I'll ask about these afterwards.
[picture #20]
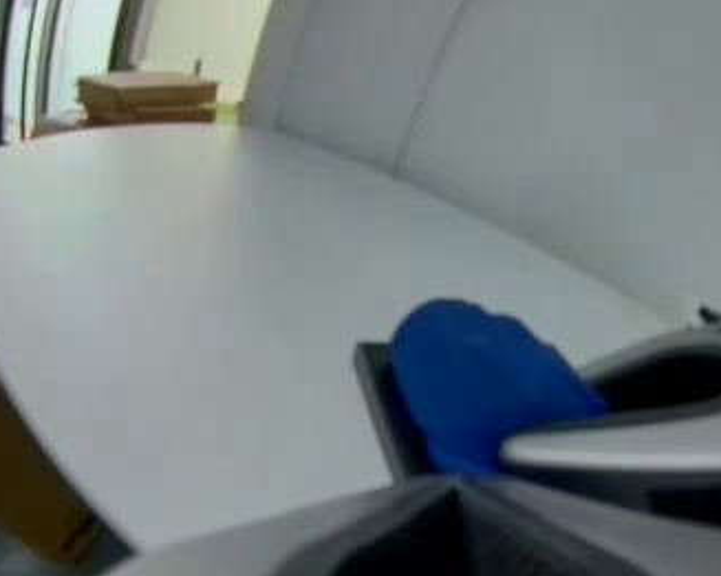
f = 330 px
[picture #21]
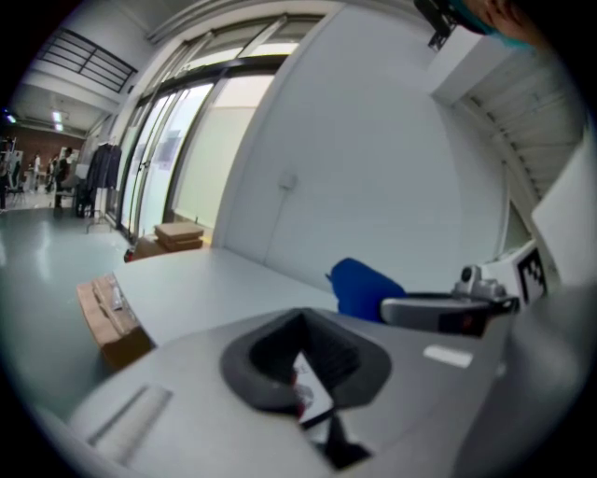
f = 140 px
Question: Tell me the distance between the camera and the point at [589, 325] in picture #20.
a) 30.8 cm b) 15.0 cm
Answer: a) 30.8 cm

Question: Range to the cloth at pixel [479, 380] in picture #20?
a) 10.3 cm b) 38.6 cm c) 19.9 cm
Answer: a) 10.3 cm

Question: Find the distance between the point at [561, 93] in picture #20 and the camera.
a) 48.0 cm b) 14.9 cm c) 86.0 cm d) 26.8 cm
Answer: a) 48.0 cm

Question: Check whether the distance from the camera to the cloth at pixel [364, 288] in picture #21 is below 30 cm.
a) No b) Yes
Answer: b) Yes

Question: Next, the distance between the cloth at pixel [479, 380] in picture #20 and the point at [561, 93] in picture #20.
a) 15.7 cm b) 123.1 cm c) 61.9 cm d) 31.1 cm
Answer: c) 61.9 cm

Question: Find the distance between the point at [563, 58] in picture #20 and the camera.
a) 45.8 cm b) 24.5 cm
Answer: a) 45.8 cm

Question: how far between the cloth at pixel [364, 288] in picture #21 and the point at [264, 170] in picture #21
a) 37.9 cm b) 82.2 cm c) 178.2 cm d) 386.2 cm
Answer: b) 82.2 cm

